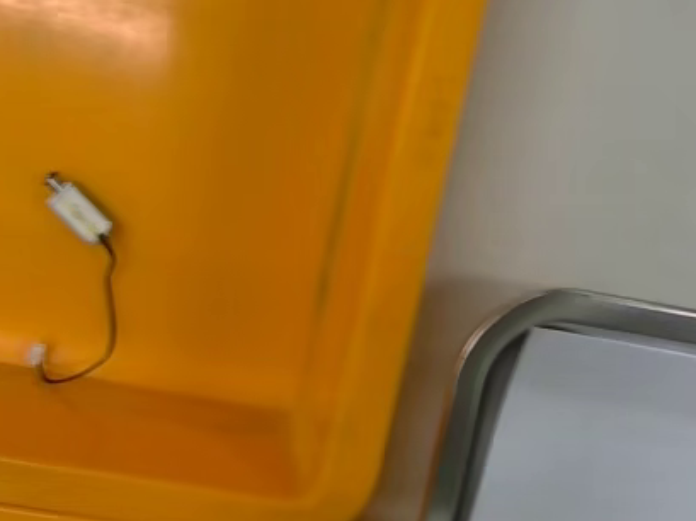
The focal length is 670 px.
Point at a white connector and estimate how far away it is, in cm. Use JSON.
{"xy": [77, 211], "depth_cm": 23.0}
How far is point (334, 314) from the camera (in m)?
0.24
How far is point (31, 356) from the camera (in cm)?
24.8
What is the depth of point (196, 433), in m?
0.23
